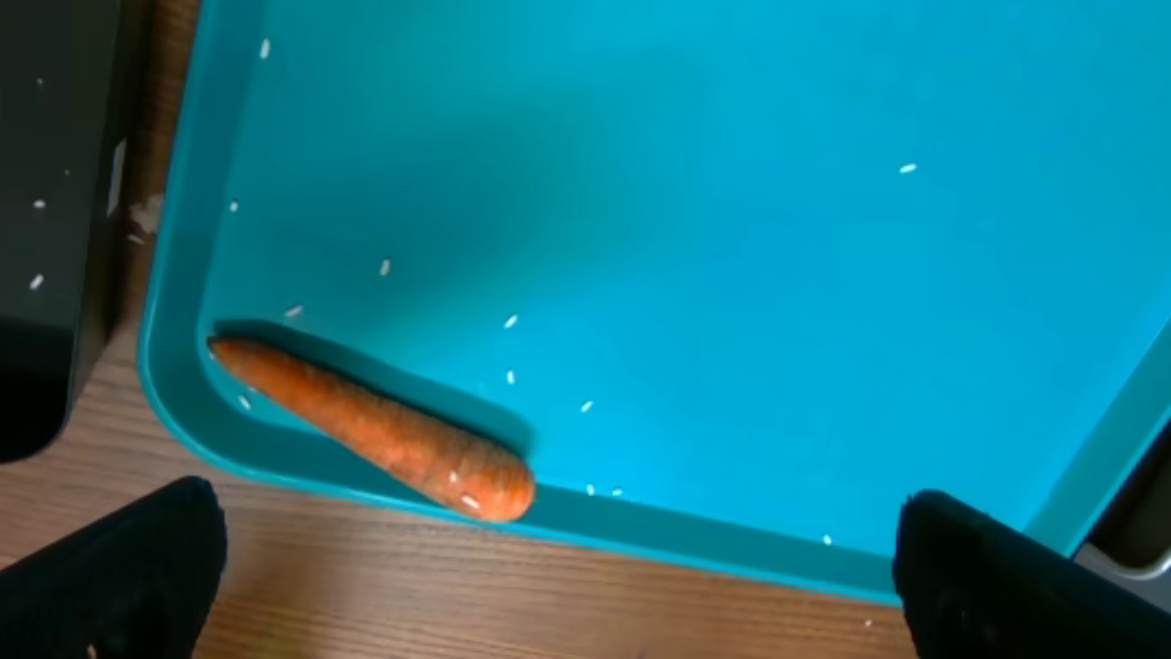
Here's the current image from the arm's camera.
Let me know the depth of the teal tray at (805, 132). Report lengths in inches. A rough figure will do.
That's 10 in.
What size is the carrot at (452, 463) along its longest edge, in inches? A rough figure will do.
I'd put the carrot at (452, 463) at 5 in.
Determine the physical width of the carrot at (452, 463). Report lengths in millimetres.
About 21 mm.
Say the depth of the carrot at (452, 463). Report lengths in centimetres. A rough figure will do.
26 cm.
